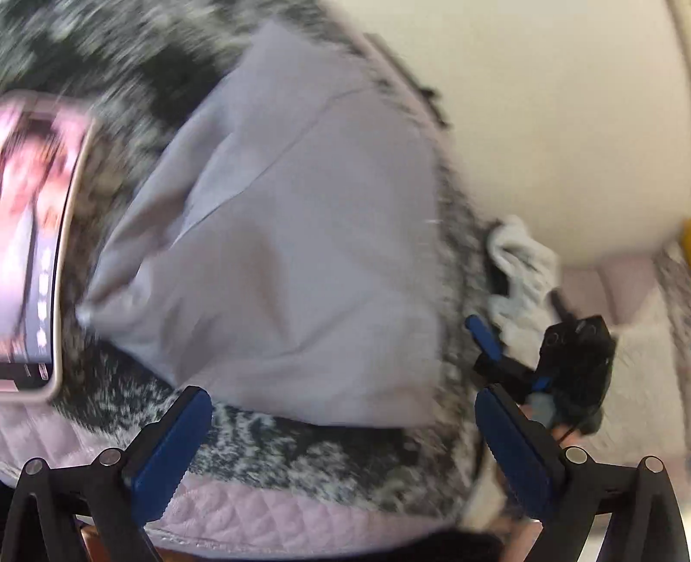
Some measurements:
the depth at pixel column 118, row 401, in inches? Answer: Around 4.2 inches.
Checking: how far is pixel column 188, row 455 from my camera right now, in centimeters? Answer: Around 7.0 centimeters.
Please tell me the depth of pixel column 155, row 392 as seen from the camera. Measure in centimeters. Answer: Around 12.7 centimeters.
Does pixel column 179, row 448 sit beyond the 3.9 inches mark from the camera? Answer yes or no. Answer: No.
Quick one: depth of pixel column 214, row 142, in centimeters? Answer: Around 16.4 centimeters.
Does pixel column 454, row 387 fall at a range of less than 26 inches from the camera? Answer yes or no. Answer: Yes.
